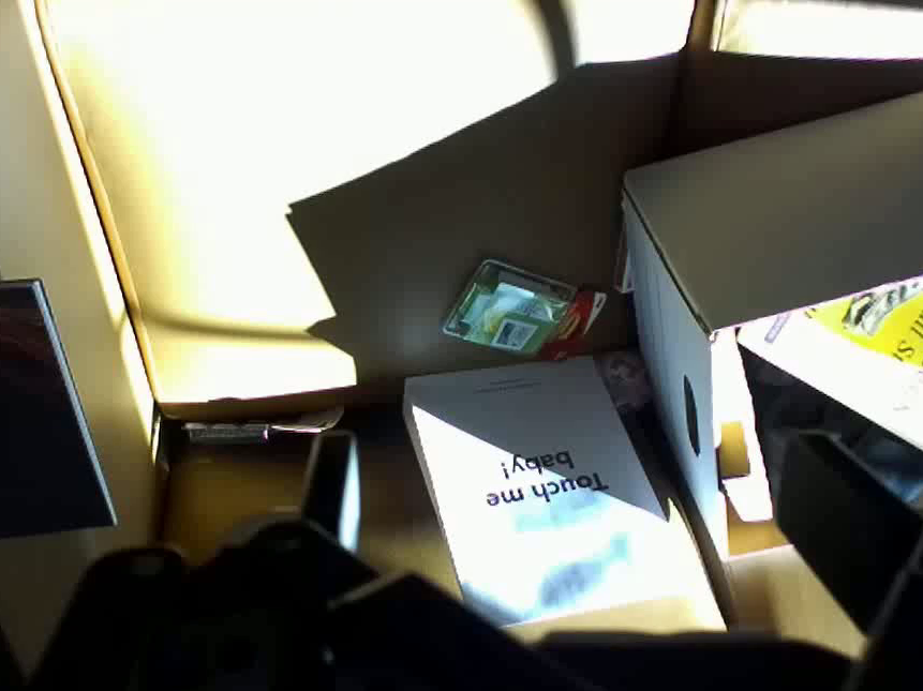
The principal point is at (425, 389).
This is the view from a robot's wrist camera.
- where is the book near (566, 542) relative to the camera? answer as x, y, z in centimeters, using x right, y down, z forward.
= (14.1, 15.4, 78.5)
- Estimate the camera-relative 3D coordinates of the small green package. Units: centimeters. Axes: x right, y down, z forward.
= (9.3, -8.4, 86.5)
